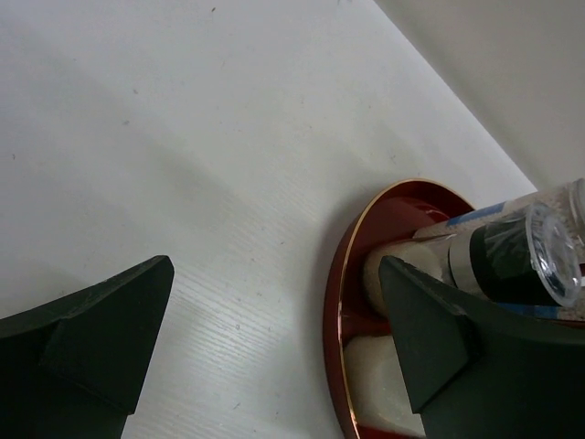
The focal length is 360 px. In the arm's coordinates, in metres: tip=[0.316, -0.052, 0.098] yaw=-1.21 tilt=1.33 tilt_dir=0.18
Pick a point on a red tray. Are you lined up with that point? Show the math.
Red tray: at (411, 205)
Where the gripper would land, going straight down: (193, 296)
Gap right in the image ≈ 0.220 m
Gap up in the image ≈ 0.117 m
Image right, in the arm's axes = (cos(yaw), sin(yaw)) = (cos(-1.21), sin(-1.21)) = (0.353, -0.936)
Image up, in the arm's axes = (-sin(yaw), cos(yaw)) = (0.936, 0.353)
Move = gap right · image right + gap up · image up = 0.220 · (0.353, -0.936) + 0.117 · (0.936, 0.353) = (0.187, -0.165) m
Goal = tip + move = (0.316, -0.052) + (0.187, -0.165) = (0.503, -0.217) m
Length of the move = √(0.187² + (-0.165)²) = 0.249 m
Lined up (within 0.02 m)? 0.249 ≥ 0.02, so no
